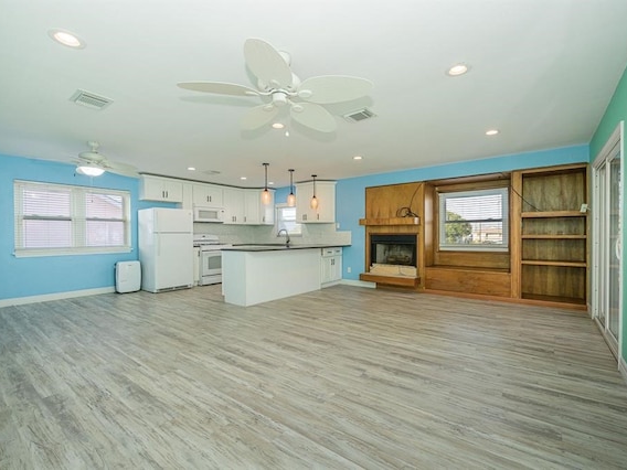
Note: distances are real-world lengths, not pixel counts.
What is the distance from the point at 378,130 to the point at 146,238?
17.1 feet

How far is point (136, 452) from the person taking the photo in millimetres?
1645

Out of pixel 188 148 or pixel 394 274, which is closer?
pixel 188 148

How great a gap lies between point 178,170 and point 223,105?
3.57 metres

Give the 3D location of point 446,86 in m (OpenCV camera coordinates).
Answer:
(1.20, -1.34, 2.62)

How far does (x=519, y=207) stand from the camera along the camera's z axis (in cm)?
488

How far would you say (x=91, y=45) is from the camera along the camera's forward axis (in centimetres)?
215

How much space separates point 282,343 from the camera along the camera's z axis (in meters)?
3.23

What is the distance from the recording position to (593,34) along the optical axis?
1912 millimetres

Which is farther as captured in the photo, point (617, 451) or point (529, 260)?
point (529, 260)

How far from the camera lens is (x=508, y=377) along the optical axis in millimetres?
2352

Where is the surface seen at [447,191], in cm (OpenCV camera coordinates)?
(283, -92, 612)

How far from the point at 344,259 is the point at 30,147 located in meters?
5.87

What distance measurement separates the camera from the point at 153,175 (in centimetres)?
646

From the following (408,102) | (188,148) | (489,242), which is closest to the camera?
(408,102)

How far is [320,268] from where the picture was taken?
255 inches

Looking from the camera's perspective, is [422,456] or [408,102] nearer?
[422,456]

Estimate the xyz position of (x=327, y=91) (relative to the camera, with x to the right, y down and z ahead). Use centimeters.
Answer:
(10, -97, 200)

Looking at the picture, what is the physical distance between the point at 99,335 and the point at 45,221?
10.8 ft

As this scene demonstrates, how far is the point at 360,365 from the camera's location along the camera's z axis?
2.65m

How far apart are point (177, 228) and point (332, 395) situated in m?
5.37

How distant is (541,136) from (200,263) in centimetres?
680

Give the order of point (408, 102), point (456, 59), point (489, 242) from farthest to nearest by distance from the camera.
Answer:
point (489, 242), point (408, 102), point (456, 59)
